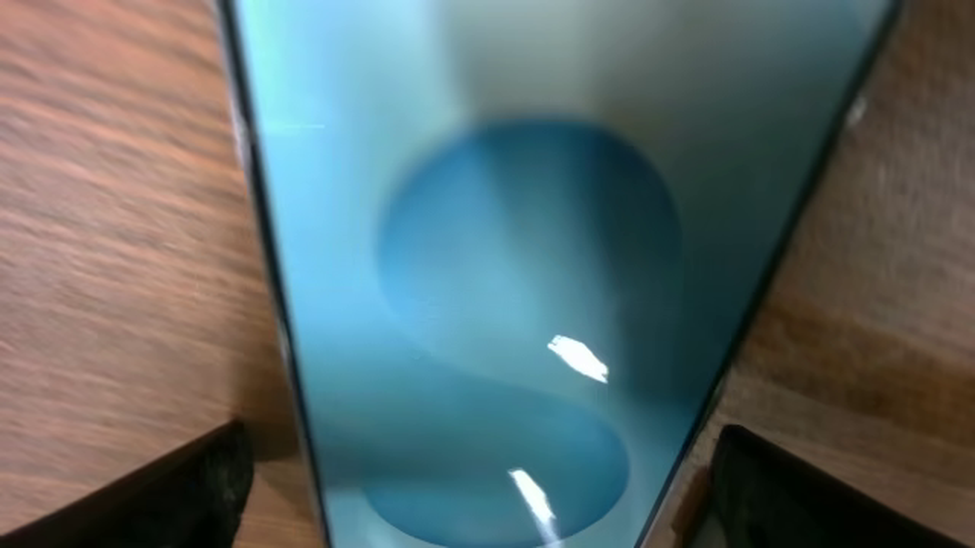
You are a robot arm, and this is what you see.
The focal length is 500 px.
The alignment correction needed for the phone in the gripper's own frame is 1 centimetre to the right and 6 centimetres up.
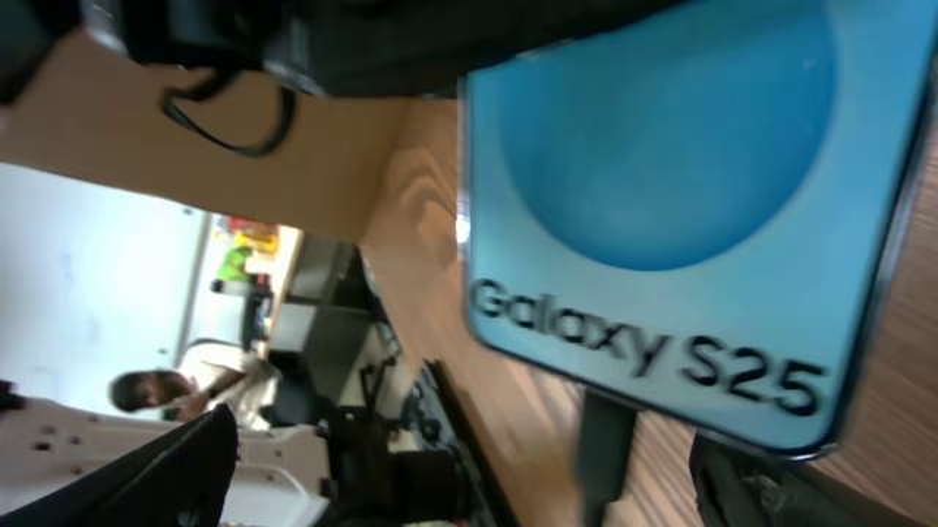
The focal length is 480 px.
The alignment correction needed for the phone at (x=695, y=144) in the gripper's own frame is 3 centimetres to the right and 6 centimetres up.
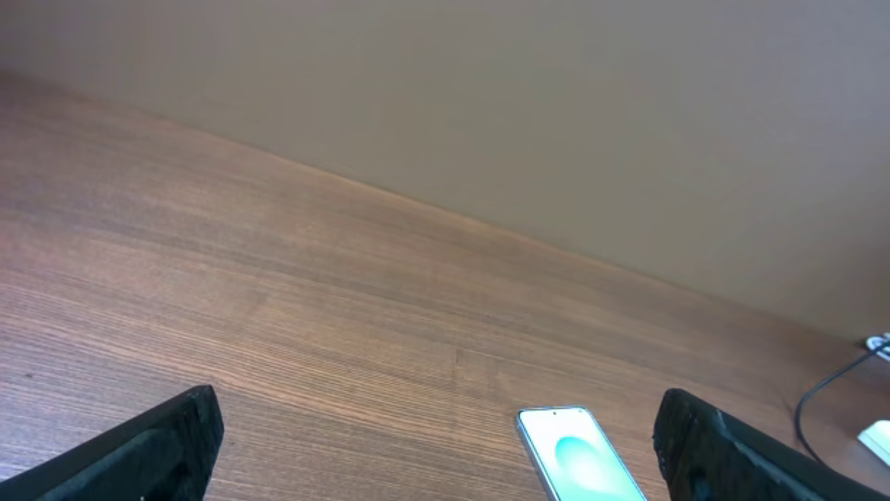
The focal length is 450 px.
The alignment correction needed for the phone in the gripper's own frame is 10 centimetres to the right and 20 centimetres down.
